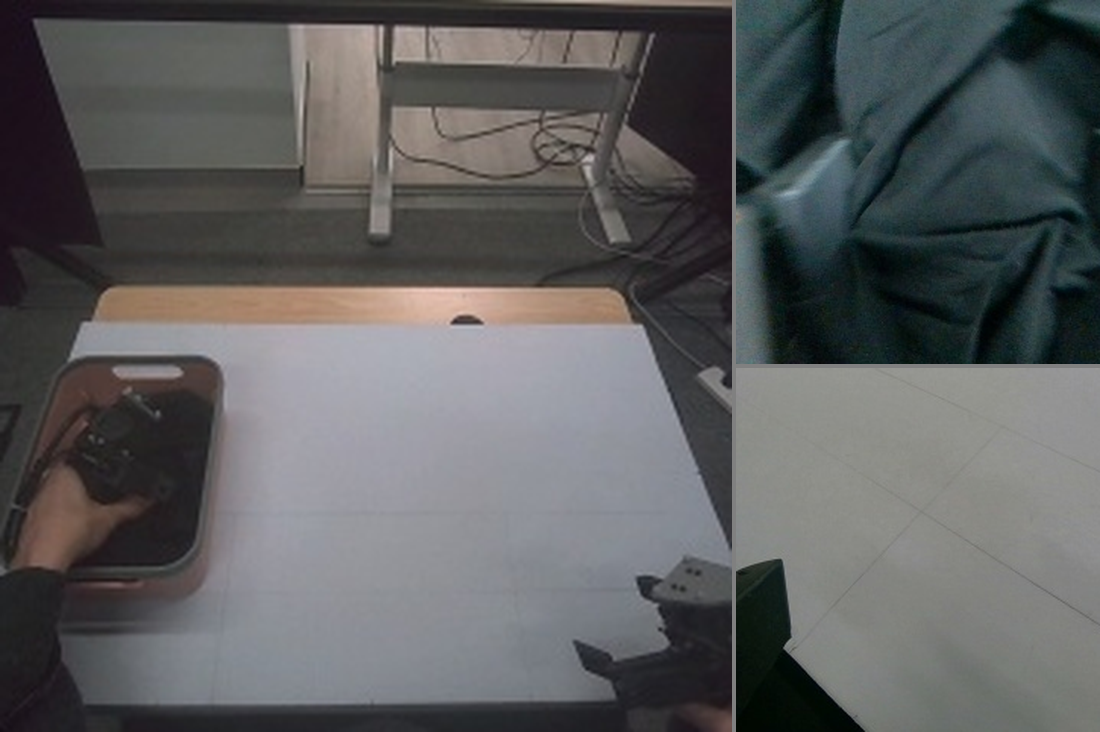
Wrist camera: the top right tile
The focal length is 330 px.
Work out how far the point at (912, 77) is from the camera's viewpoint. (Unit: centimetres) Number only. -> 9.6
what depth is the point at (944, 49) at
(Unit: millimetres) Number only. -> 94
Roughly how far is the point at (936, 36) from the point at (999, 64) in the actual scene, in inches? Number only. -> 0.8
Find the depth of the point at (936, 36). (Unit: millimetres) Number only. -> 95
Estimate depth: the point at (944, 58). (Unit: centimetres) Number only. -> 9.3
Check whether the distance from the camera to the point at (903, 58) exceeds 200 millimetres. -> No.
